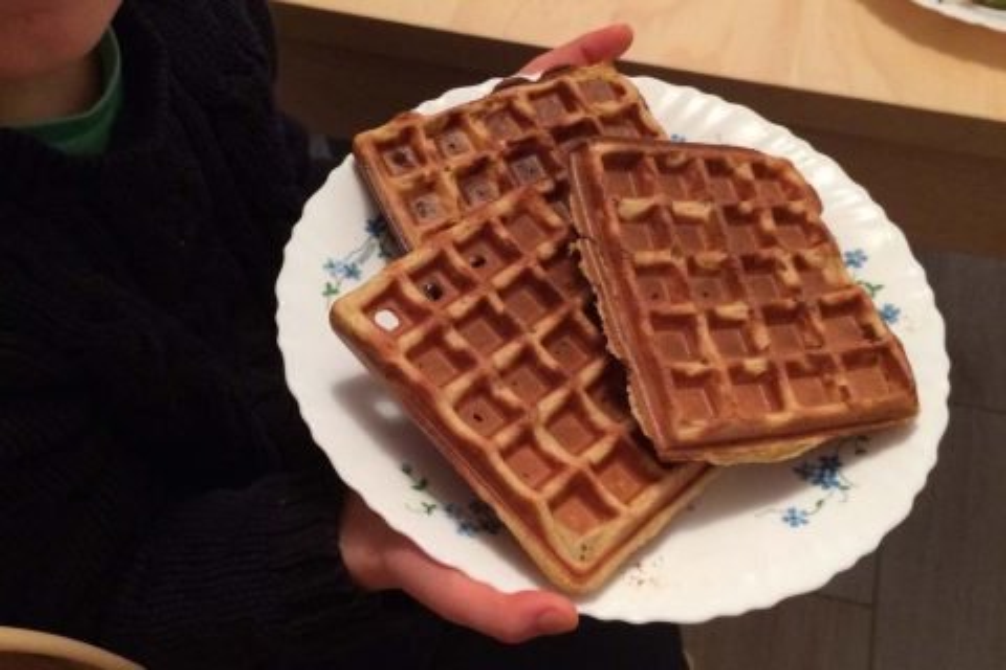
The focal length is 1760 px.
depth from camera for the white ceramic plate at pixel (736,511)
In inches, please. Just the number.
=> 25.8
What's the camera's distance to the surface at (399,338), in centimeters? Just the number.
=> 66.1
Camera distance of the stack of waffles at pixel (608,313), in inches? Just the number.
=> 26.8
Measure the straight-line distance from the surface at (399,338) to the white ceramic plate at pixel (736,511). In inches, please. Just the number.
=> 5.6
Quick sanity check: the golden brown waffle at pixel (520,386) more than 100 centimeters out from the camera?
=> no
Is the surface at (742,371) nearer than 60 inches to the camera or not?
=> yes
